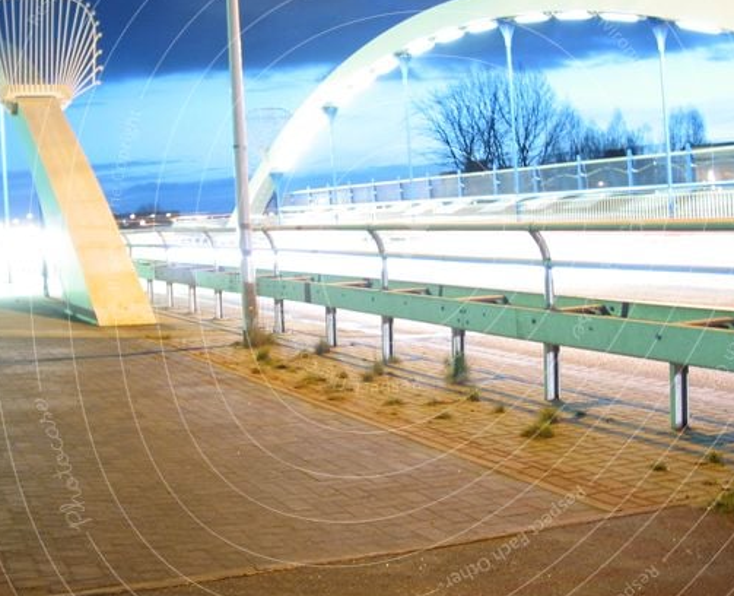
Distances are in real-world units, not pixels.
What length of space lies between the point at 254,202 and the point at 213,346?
1682 inches

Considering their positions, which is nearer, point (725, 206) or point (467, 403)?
point (467, 403)

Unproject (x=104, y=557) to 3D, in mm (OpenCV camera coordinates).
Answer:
(-1035, 1022, 4886)

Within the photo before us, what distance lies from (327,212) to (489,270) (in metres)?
19.7

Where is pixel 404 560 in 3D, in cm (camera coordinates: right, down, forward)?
(15, 100, 469)

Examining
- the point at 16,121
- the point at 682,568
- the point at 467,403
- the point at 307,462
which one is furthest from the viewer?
the point at 16,121

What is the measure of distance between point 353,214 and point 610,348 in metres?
32.7

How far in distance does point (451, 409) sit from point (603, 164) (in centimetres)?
2428

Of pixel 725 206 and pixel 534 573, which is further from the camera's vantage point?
pixel 725 206

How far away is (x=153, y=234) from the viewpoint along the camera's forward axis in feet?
67.9

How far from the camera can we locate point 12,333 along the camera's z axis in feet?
48.1

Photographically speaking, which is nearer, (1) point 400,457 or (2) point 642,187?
(1) point 400,457

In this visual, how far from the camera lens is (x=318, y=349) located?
11.5 m

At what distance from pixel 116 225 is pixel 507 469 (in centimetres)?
1092

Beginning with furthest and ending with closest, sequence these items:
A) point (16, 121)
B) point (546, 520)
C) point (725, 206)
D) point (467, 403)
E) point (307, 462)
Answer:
1. point (725, 206)
2. point (16, 121)
3. point (467, 403)
4. point (307, 462)
5. point (546, 520)

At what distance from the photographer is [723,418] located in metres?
7.51

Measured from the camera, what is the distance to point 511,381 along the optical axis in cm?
936

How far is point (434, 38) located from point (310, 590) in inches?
1459

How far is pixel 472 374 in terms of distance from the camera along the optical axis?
9.70m

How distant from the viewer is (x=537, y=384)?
914 cm

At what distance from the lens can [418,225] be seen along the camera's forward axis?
952 cm

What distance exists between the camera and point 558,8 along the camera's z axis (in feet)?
116

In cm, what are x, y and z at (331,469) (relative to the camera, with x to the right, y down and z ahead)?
(-18, 90, 645)
